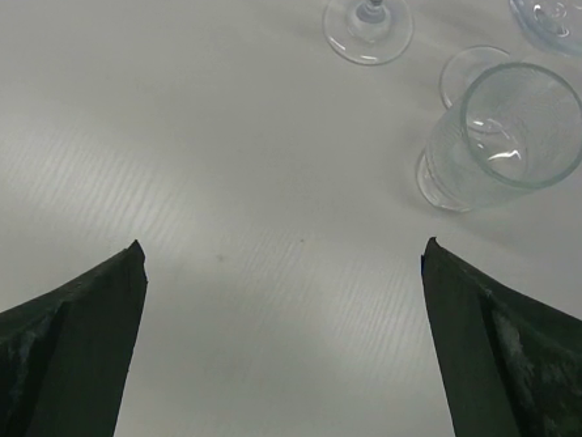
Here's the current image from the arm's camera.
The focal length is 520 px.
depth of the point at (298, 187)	14.3 in.
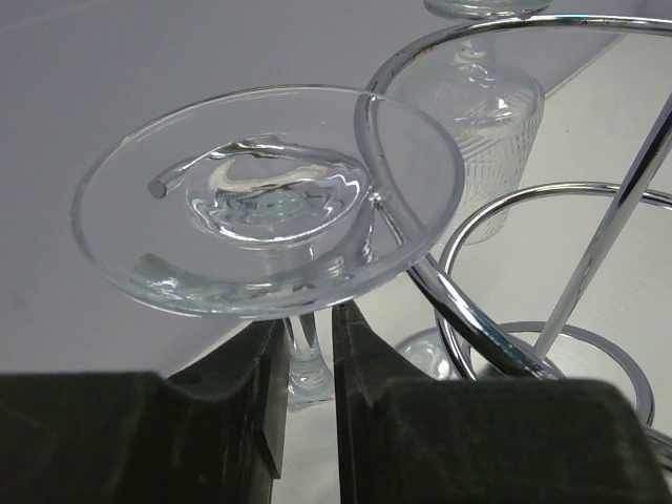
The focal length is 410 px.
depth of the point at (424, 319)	13.1 in.
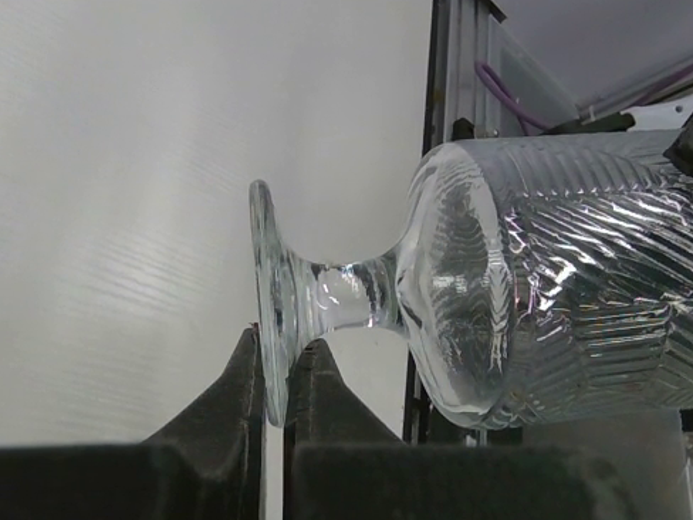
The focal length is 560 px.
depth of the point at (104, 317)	11.0 in.
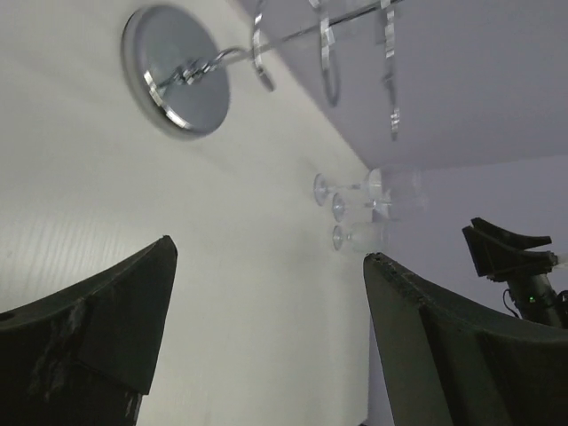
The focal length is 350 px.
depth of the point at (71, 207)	11.5 in.
